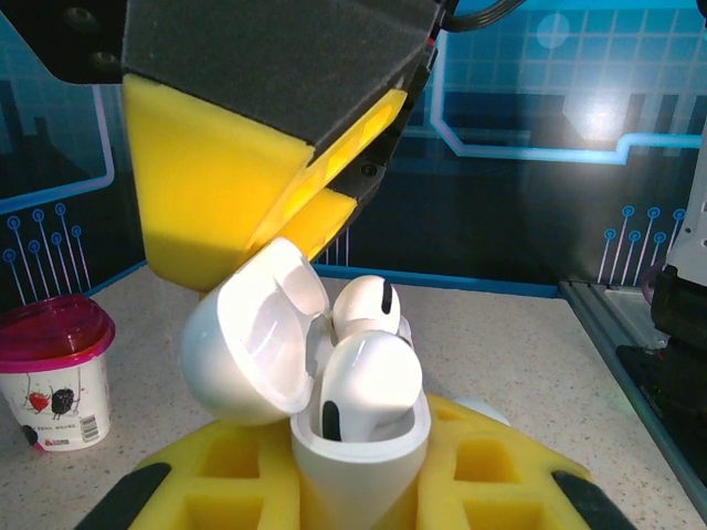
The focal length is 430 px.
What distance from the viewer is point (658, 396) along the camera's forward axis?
42.5cm

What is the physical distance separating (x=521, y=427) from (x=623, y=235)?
1.430 feet

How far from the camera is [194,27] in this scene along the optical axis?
68mm

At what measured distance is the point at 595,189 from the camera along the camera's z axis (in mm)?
659

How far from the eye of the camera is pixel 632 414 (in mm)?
413

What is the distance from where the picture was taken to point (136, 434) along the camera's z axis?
38.0cm

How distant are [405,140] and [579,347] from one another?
0.394m

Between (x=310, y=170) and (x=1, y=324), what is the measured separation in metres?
0.377

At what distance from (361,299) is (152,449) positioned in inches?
14.17

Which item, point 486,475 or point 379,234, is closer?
point 486,475

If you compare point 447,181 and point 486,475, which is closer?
point 486,475

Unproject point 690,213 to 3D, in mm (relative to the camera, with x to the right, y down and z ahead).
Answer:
(278, -42, 351)

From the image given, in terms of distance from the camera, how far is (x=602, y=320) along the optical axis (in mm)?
588

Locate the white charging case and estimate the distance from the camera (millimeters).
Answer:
[359,453], 56 millimeters

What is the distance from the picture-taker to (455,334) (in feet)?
1.818

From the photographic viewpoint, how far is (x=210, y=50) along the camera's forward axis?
6.8 cm

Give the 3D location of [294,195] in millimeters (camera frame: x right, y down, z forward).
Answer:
(-11, -13, 80)
